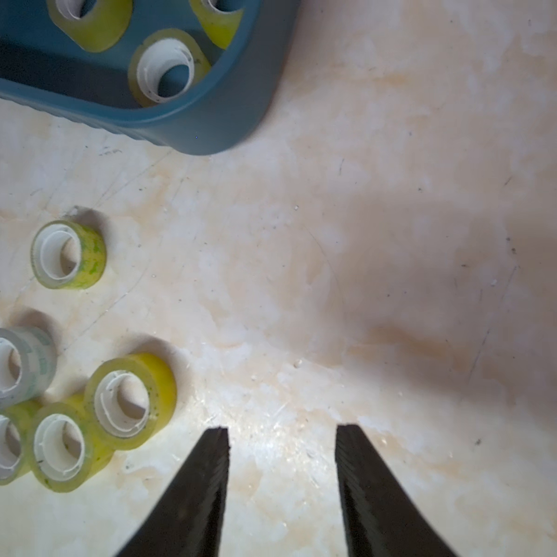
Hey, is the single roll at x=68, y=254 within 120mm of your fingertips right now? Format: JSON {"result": false}
